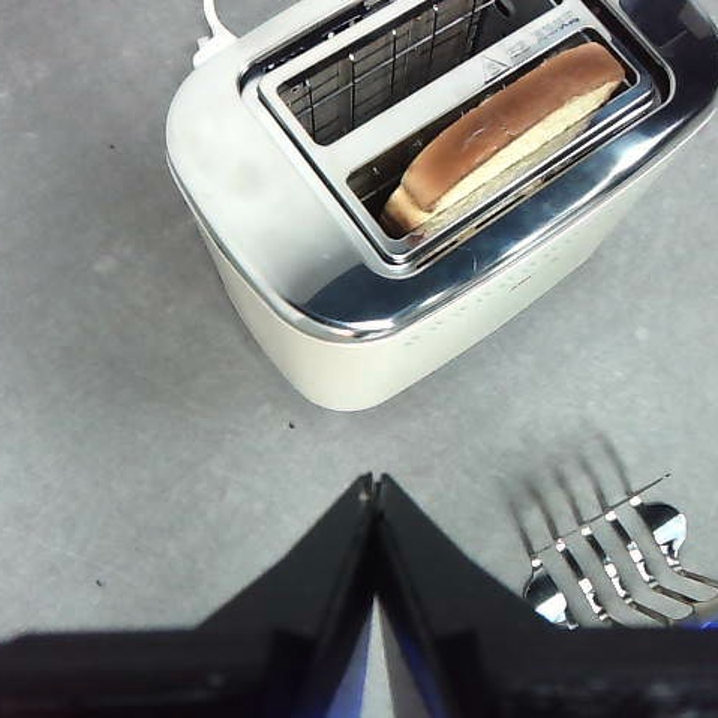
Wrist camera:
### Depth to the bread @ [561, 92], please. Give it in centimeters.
26.4 cm

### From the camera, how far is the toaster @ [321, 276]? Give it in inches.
10.8 in

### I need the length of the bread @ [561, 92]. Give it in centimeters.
10.9 cm

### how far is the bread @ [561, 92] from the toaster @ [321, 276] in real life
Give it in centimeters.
11.7 cm

